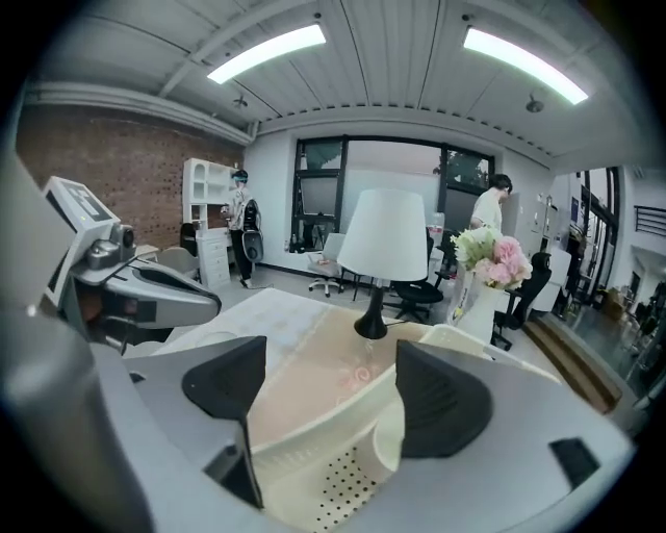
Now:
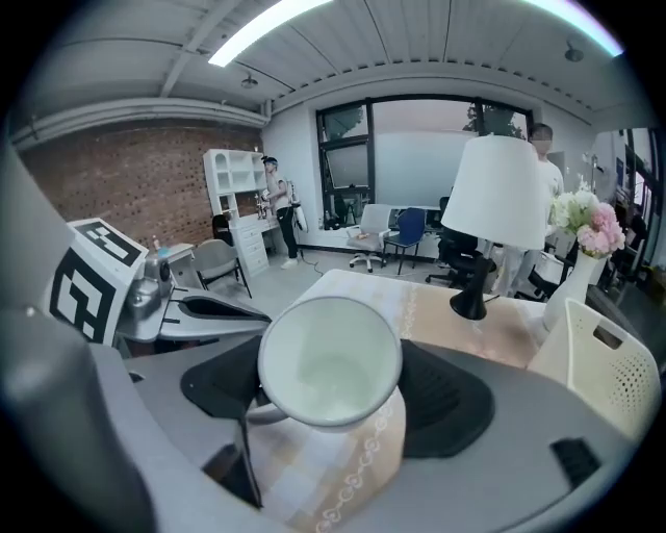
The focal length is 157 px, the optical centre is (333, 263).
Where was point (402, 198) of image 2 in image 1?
hidden
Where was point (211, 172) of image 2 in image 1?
[189, 180]
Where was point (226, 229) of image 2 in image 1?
[192, 238]
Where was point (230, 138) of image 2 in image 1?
[213, 151]
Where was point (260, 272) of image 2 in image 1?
[220, 286]
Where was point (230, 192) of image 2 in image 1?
[203, 202]
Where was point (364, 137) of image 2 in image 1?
[336, 171]
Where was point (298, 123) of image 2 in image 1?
[279, 148]
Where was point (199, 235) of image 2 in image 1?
[165, 240]
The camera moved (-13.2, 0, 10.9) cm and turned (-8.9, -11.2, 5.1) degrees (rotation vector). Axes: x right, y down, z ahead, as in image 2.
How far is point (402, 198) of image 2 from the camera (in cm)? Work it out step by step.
Match in image 1: hidden, so can't triangulate
Estimated depth ≈ 227.6 cm
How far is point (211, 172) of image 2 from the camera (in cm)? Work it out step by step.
Match in image 1: (189, 180)
Lens distortion: too large to triangulate
Estimated depth ≈ 168.0 cm
